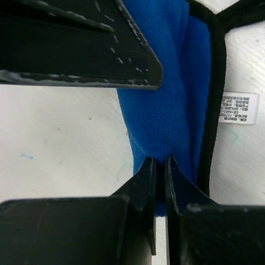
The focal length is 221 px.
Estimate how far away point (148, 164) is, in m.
0.122
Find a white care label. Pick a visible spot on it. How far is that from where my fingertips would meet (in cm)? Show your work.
Where the fingertips would meet: at (160, 160), depth ~ 14.9 cm
White care label: at (239, 108), depth ~ 15.0 cm
Ahead = object depth - fingertip depth = 15.0 - 14.9 = 0.1 cm
Right of the fingertips ~ 5.3 cm
Down from the fingertips ~ -3.5 cm
Total distance = sqrt(ahead**2 + right**2 + down**2) = sqrt(0.1**2 + 5.3**2 + (-3.5)**2) = 6.4 cm
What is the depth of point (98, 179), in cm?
19.8
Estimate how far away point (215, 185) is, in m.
0.166
